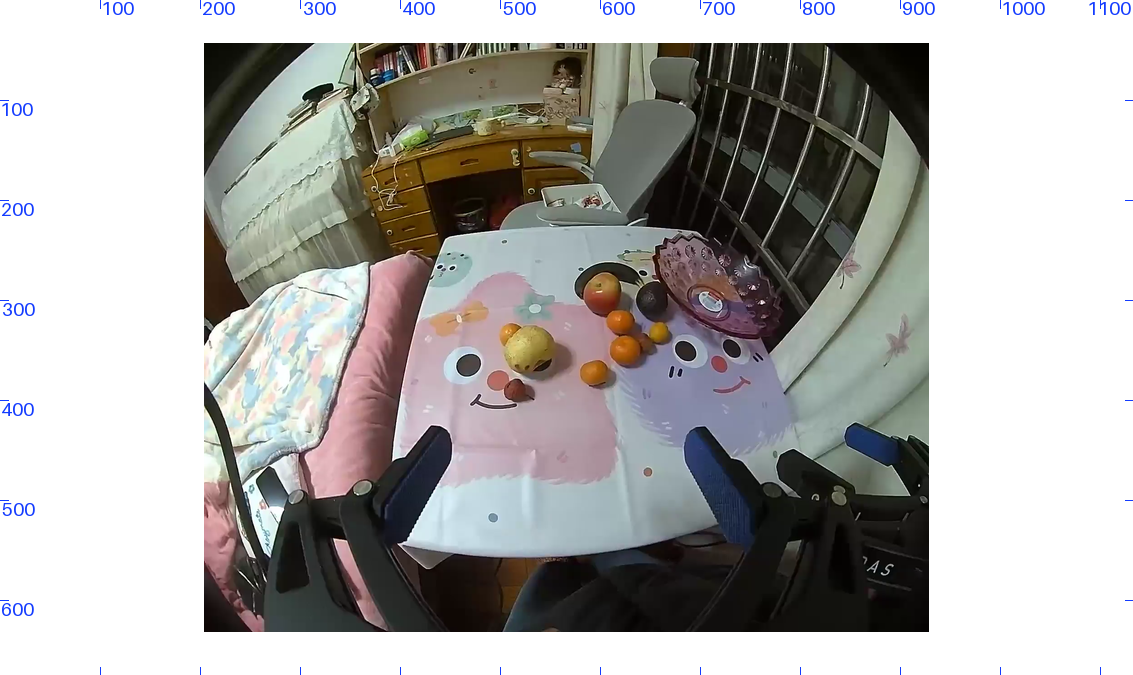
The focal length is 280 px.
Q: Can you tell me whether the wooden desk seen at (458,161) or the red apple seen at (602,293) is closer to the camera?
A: The red apple is nearer.
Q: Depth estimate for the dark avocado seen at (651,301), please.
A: I'd estimate 440 millimetres.
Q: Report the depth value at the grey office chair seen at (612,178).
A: It's roughly 833 millimetres from the lens.
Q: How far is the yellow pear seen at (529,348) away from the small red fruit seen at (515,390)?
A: ~62 millimetres
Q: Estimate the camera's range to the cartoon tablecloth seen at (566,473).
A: Roughly 339 millimetres.
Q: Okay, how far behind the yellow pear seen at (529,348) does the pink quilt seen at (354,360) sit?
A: About 194 millimetres further away.
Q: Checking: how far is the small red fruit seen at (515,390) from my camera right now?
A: 374 millimetres from the camera.
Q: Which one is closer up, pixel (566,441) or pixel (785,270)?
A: pixel (566,441)
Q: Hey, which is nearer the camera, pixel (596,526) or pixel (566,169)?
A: It looks like pixel (596,526) is nearer.
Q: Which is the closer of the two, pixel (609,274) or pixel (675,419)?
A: That's pixel (675,419).
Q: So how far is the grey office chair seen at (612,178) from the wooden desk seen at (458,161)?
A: About 738 millimetres.
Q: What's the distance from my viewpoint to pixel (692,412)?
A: That's 382 millimetres.
